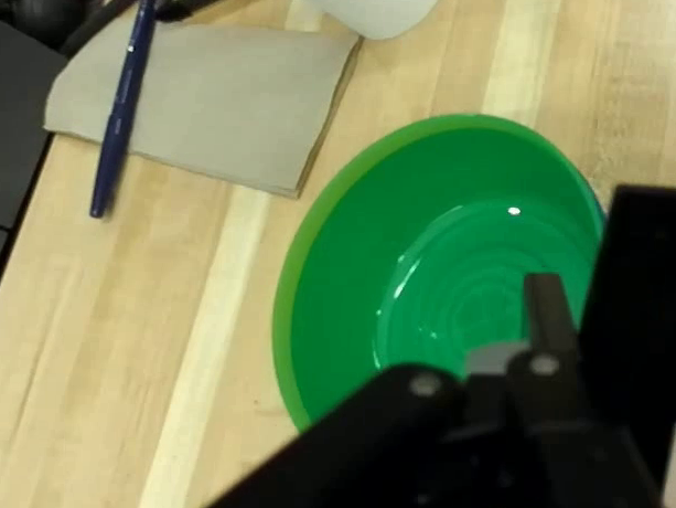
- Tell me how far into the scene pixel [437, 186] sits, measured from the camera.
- 287 mm
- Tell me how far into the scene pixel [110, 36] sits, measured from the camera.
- 526 mm
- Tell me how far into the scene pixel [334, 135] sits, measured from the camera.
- 386 mm
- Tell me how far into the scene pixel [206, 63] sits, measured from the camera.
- 459 mm
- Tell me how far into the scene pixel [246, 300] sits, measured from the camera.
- 390 mm
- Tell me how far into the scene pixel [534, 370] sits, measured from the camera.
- 122 mm
